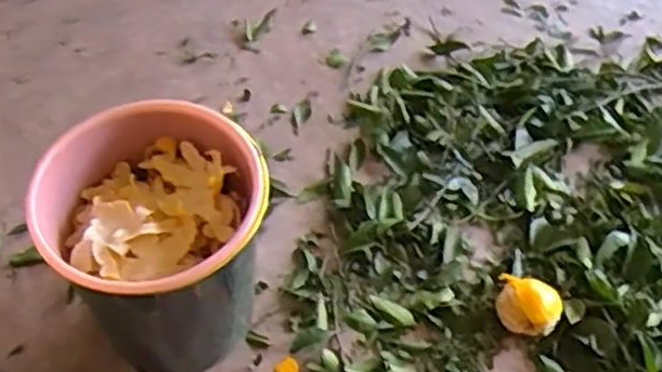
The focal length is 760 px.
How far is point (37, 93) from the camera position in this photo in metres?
1.086

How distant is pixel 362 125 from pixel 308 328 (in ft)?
1.059

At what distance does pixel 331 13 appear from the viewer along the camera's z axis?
122.4 centimetres

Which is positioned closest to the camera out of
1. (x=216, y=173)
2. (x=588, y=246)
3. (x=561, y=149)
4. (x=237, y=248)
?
(x=237, y=248)

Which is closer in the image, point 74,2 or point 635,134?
point 635,134

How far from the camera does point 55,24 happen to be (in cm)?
117.1

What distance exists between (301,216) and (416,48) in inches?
14.32

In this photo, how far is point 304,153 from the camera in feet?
3.392

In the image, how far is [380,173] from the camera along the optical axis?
1010mm

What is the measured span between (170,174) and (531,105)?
0.544 m

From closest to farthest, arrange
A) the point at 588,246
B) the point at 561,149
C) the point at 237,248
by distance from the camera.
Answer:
the point at 237,248, the point at 588,246, the point at 561,149

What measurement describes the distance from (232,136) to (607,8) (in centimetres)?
76.8

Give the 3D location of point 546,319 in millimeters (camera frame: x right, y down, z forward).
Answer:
(235, 147, 849)

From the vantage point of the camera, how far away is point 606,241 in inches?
36.69

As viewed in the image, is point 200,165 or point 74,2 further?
point 74,2

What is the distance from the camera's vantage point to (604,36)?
1192 millimetres

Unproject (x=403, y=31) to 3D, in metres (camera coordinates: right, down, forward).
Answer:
(0.112, -0.239, 1.186)

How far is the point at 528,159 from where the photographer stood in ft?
3.379

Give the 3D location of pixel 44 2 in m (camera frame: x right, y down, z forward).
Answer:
(-0.472, -0.303, 1.215)

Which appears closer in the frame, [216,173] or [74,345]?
[216,173]

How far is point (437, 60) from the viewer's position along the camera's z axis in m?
1.147

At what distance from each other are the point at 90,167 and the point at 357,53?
0.509 meters

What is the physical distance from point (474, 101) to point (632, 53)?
0.272m
